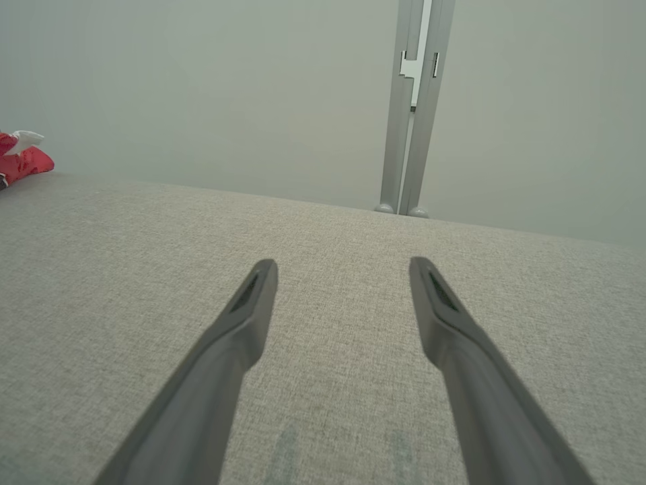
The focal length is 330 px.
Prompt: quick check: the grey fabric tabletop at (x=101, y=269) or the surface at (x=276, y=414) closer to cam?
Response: the surface at (x=276, y=414)

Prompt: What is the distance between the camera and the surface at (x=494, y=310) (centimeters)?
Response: 21.7 cm

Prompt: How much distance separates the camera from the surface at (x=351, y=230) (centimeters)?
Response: 30.8 cm

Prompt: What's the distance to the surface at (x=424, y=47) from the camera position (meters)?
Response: 0.507 m

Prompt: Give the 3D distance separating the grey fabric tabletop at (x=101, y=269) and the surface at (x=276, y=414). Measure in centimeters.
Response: 18.0 cm

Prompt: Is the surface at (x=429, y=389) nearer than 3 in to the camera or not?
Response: no

